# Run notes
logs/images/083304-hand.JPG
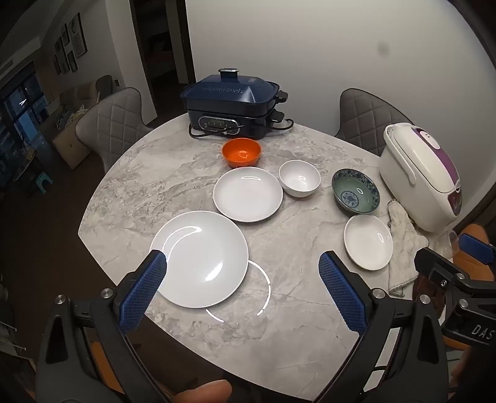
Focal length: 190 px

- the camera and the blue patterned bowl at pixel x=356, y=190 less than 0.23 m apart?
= no
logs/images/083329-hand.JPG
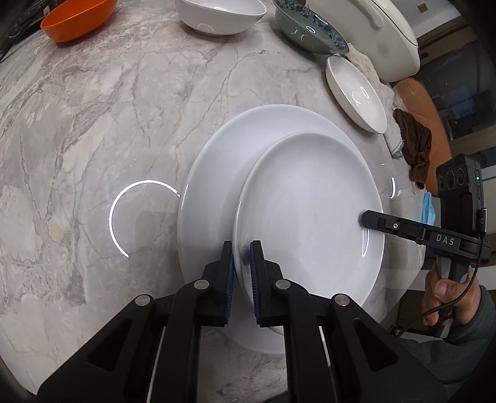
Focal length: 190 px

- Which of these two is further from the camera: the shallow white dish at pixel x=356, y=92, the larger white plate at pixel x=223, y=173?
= shallow white dish
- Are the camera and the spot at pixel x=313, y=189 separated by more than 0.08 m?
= yes
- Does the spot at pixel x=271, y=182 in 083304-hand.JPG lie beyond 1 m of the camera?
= no
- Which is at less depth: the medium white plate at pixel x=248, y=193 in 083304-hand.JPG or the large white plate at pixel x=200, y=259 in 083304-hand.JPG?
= large white plate
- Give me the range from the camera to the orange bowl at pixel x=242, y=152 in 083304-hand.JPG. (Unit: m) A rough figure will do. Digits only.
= 0.56
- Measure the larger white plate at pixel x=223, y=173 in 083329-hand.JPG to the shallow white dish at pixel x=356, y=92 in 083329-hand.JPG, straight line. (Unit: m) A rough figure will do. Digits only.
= 0.31
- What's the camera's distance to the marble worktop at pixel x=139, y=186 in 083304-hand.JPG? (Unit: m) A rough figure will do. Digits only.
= 0.52
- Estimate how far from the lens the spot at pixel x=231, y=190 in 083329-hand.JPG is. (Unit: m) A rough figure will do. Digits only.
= 0.12
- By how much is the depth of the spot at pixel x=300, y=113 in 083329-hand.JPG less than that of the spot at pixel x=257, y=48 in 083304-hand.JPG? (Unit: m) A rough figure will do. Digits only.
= 0.66
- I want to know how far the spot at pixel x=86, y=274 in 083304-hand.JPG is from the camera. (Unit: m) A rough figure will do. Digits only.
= 1.14
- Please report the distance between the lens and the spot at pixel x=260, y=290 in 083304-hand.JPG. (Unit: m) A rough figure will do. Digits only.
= 0.34
